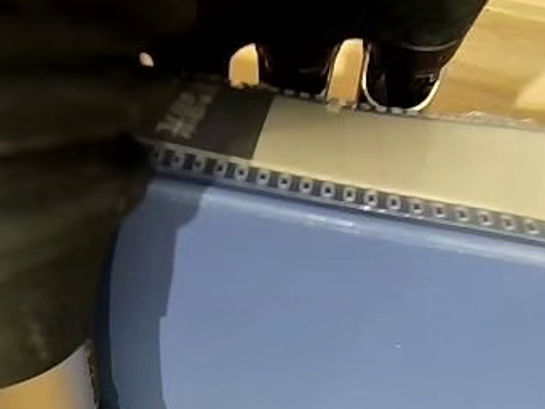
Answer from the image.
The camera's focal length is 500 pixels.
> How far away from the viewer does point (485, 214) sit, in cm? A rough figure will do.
roughly 9 centimetres
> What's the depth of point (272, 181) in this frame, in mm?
roughly 83 millimetres
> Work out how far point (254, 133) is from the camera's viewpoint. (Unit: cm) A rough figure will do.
roughly 9 centimetres
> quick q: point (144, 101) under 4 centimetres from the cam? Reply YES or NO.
NO
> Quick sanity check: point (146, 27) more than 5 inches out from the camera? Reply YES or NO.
NO
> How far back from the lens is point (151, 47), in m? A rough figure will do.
roughly 0.08 metres
